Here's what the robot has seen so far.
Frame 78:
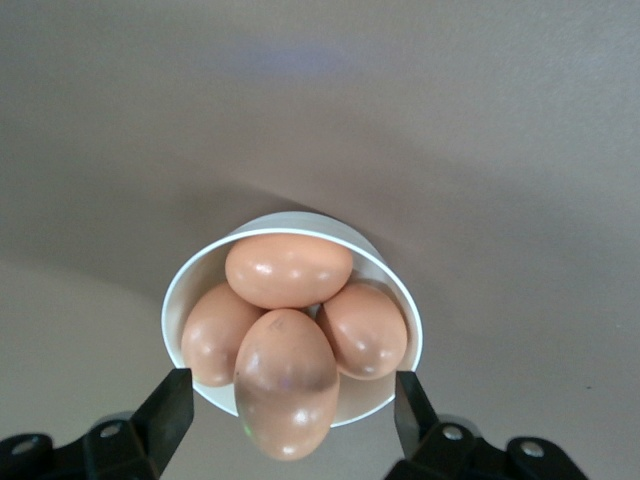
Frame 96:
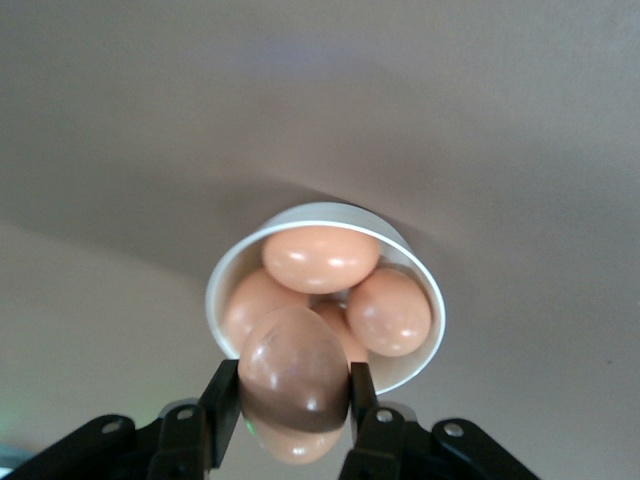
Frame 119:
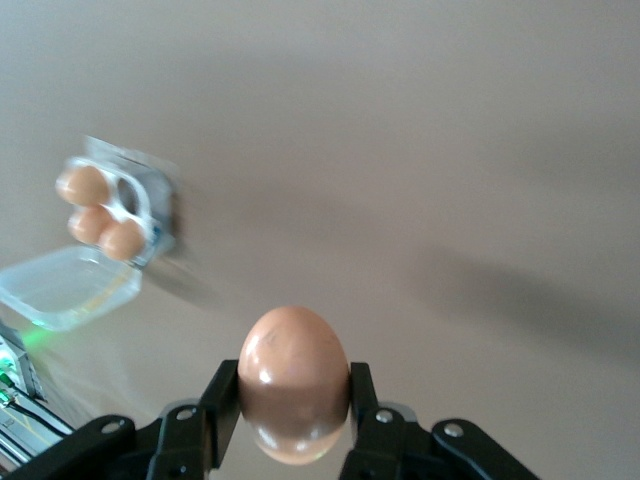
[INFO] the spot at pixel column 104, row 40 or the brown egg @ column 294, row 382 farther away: spot at pixel column 104, row 40
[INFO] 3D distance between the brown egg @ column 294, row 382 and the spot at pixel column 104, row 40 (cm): 36
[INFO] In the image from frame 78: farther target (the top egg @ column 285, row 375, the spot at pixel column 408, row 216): spot at pixel column 408, row 216
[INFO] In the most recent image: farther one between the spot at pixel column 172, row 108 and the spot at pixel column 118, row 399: spot at pixel column 118, row 399
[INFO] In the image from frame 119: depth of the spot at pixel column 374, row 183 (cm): 28
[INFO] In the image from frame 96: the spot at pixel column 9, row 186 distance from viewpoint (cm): 23
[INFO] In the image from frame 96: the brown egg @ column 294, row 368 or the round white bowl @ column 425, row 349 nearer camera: brown egg
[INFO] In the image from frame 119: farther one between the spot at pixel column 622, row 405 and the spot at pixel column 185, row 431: spot at pixel column 622, row 405
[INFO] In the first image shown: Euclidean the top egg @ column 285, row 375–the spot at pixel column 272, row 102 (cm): 12
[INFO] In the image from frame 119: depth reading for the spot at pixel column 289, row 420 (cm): 13
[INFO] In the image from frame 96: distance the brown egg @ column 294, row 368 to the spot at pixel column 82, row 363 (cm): 25
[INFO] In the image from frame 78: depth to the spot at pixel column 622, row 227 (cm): 19
